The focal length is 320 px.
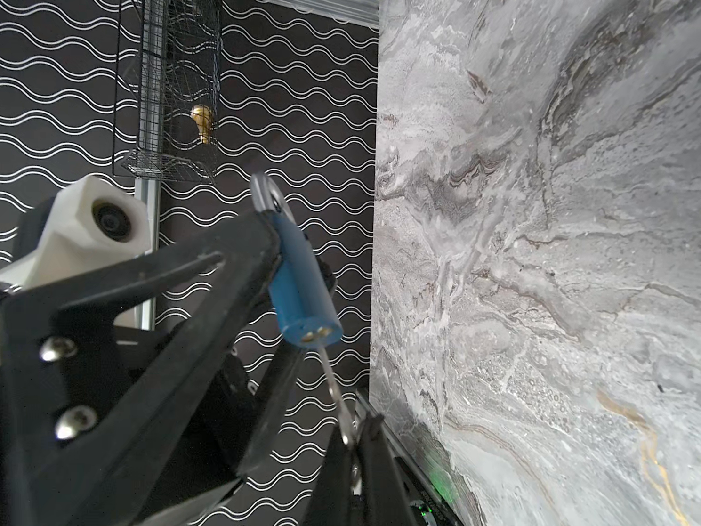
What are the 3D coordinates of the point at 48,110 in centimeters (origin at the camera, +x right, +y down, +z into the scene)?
(-47.2, -22.3, 49.9)

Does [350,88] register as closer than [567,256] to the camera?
No

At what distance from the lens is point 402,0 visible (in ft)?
1.60

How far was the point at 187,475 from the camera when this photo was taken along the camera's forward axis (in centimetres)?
10.7

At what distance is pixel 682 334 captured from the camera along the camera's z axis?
0.510 feet

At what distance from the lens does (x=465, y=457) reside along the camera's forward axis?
31.5cm

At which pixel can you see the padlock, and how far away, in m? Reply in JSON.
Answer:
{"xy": [300, 279], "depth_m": 0.090}

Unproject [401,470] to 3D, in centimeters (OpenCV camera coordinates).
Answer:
(6.7, 25.7, 42.2)

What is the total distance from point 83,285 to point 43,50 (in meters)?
0.65

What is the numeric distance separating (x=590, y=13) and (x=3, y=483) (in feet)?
1.10

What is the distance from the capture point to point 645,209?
0.560 ft

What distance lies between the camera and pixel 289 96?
0.61 metres

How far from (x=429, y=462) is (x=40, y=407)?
398mm

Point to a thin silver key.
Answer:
(335, 392)

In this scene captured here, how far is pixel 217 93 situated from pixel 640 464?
63.7 centimetres

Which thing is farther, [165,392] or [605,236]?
[605,236]

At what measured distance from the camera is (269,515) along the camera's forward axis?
60.0cm

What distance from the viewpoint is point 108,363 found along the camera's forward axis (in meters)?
0.09

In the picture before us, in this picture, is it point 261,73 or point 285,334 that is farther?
point 261,73
